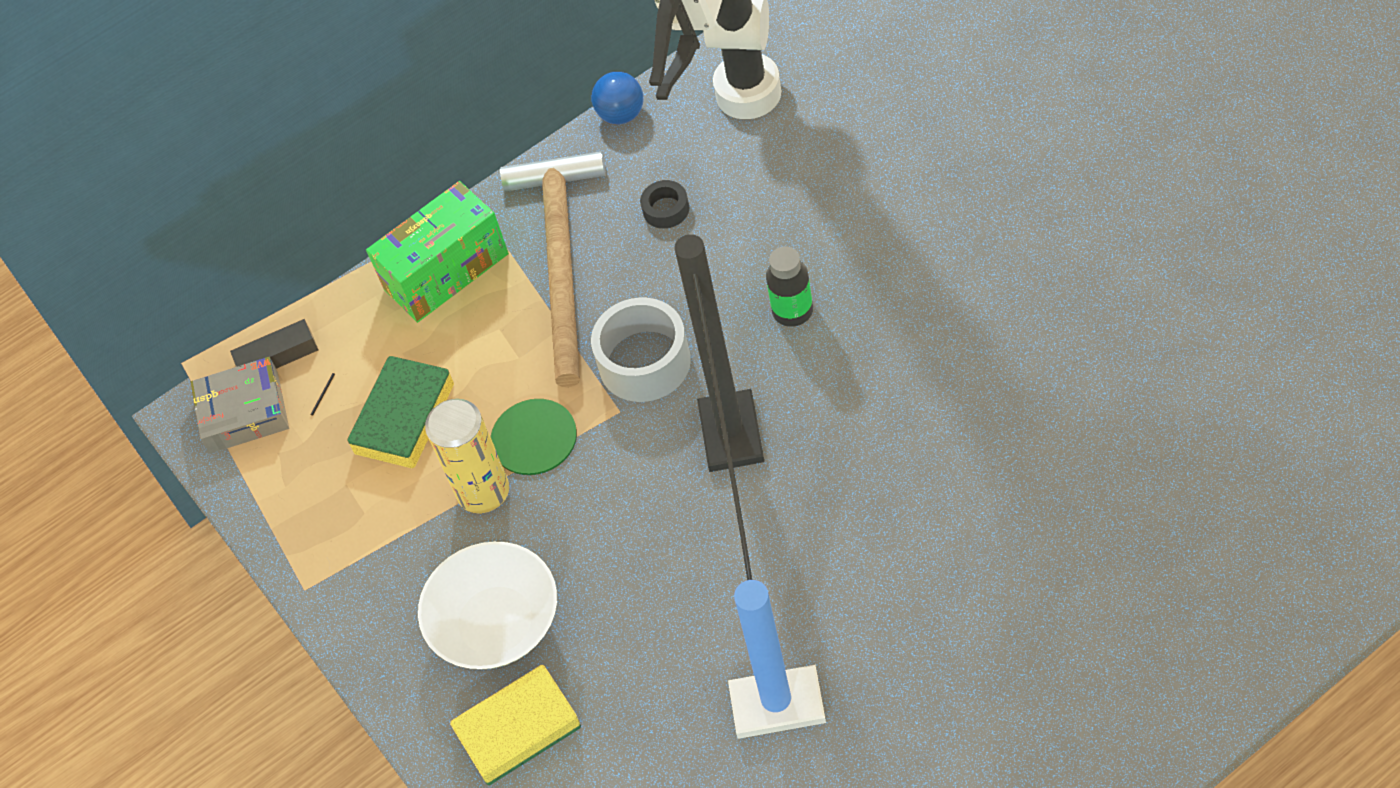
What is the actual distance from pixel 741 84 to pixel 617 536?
1.757 ft

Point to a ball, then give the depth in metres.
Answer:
[617, 98], 2.198 metres

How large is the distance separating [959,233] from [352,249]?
954 mm

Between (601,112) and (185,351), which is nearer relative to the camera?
(601,112)

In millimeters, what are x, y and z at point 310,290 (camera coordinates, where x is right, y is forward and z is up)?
(-517, 2720, 137)

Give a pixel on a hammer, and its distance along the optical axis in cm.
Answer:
(558,246), 213.0 cm

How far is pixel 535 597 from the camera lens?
6.326 feet

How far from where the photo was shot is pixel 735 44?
2.132m

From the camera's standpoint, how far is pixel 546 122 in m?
2.801

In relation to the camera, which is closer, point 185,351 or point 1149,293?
point 1149,293

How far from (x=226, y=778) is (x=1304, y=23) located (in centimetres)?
162.3

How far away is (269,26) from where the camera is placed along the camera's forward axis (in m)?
2.377

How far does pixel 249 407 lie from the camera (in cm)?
206.4

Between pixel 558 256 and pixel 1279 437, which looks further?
pixel 558 256

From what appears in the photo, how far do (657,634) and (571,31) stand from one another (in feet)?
3.546

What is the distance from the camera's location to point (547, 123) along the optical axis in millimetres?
2804

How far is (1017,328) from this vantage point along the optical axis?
2032 mm

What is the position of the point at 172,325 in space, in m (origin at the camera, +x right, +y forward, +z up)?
(-0.669, 2.597, 0.087)

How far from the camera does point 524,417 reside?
2046 millimetres
